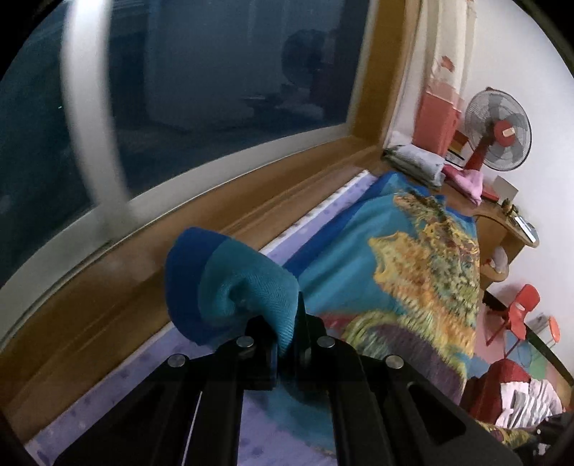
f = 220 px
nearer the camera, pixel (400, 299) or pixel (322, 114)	Pixel (400, 299)
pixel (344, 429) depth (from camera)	39mm
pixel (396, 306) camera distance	310mm
